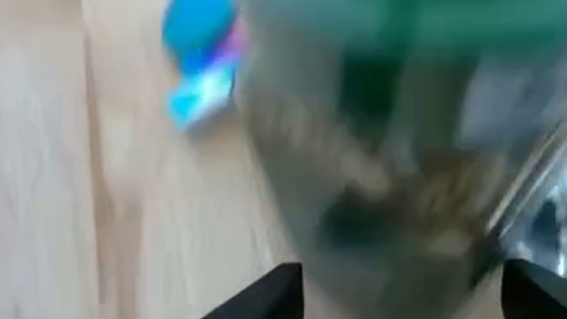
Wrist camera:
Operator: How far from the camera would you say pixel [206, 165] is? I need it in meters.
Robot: Roughly 0.166 m
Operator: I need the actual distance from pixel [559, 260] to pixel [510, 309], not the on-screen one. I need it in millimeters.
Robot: Roughly 46 mm
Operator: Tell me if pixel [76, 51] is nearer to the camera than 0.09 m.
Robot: No
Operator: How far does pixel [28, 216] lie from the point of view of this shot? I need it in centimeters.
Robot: Roughly 16.6 cm
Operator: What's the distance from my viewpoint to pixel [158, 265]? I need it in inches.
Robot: Roughly 5.9 in
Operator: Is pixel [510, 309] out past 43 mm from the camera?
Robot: Yes
